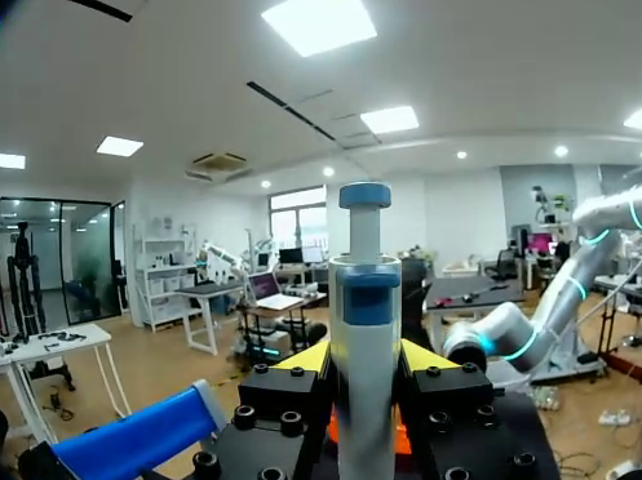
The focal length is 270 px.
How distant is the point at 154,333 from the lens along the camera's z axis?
3495 millimetres

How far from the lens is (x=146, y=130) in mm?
2586

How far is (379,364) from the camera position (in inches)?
3.27

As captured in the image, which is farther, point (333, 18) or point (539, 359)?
point (333, 18)

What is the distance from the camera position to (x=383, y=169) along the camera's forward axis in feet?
15.945

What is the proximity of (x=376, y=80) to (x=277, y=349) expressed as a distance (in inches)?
107.98

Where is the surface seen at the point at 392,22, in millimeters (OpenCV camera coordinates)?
(413, -1495, 1393)

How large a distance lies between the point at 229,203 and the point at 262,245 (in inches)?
98.74

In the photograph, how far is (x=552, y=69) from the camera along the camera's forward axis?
4.658 feet

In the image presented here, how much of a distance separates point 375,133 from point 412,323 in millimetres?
2707

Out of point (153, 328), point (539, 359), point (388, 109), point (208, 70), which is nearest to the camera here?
point (539, 359)

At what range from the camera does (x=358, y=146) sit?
12.861 ft

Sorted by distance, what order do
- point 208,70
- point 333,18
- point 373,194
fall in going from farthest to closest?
1. point 208,70
2. point 333,18
3. point 373,194

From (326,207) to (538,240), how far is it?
4.381m

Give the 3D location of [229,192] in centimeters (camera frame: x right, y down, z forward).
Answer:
(-203.4, -101.7, 574.6)

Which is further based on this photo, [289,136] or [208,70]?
[289,136]

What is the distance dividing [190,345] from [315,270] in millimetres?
3118

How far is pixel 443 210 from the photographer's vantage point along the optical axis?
15.670ft

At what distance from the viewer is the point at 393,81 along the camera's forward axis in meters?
2.176

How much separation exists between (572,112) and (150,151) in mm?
5556

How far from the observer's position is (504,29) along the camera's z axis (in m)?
1.185

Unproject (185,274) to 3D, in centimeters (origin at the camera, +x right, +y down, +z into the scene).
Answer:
(-251.4, 61.2, 459.0)

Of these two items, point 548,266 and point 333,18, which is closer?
point 333,18
